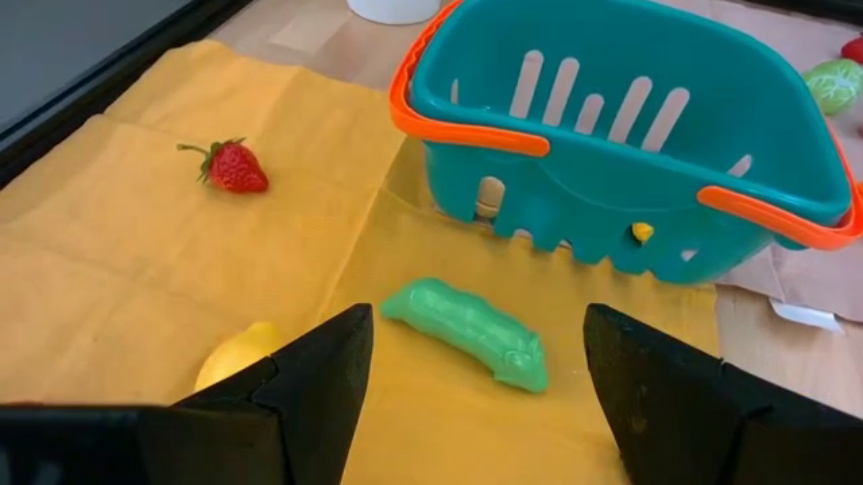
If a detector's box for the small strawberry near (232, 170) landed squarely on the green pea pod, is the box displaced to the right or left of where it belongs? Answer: Right.
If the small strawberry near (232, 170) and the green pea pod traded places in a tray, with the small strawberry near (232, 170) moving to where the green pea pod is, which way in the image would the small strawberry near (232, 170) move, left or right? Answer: Right.
